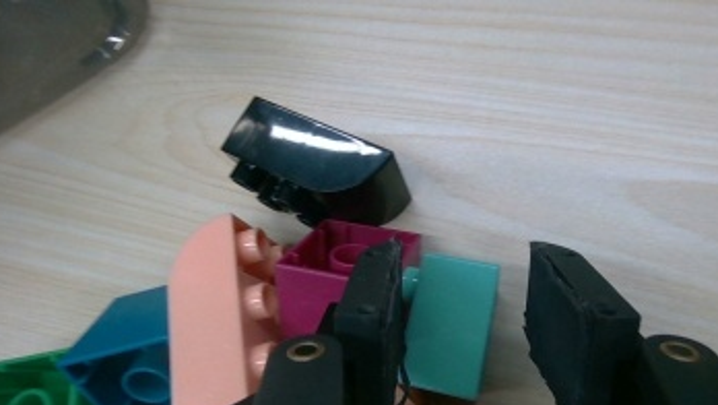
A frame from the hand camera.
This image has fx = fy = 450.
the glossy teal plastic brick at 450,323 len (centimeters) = 2.7
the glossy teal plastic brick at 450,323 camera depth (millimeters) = 89
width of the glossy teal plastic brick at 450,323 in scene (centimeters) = 1.6
